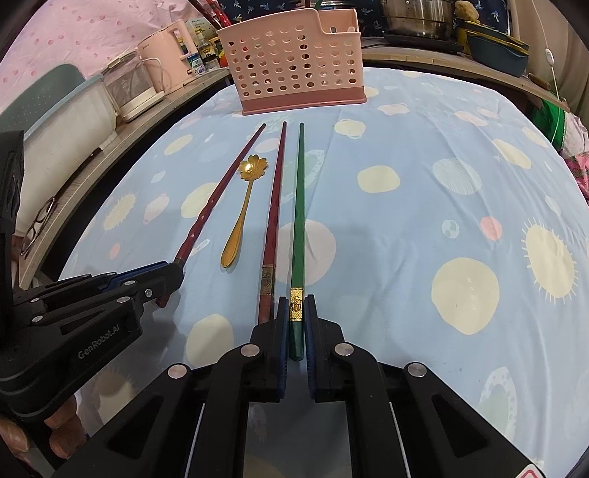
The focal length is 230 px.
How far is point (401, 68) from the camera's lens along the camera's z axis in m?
0.46

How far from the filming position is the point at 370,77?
35.4 centimetres

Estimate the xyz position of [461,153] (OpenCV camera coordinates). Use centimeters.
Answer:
(15.9, -8.3, 17.3)

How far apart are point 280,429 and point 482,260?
0.495 ft

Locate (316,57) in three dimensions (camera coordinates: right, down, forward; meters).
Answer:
(0.028, -0.234, 0.237)

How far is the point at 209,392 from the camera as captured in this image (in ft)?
0.18

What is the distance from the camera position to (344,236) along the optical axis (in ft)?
0.49

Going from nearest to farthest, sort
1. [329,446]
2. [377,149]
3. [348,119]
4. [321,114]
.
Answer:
1. [329,446]
2. [377,149]
3. [348,119]
4. [321,114]

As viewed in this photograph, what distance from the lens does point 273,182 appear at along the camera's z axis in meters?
0.20

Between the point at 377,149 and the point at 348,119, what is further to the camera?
the point at 348,119

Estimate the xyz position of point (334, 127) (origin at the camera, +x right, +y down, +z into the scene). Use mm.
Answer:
(43, -122, 236)

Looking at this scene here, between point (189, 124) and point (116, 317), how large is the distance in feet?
1.29

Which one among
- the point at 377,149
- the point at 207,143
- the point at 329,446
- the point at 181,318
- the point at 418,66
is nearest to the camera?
the point at 329,446

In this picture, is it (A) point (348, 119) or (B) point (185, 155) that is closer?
(A) point (348, 119)

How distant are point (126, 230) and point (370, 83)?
16.89 inches

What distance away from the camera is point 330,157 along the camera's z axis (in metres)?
0.20

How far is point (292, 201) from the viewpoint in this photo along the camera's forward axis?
179 millimetres

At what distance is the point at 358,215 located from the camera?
0.16 m

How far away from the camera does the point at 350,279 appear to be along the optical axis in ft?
0.43

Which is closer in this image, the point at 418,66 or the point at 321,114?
the point at 321,114

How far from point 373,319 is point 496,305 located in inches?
3.04

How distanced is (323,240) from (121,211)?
263mm

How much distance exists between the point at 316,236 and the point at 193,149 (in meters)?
0.24
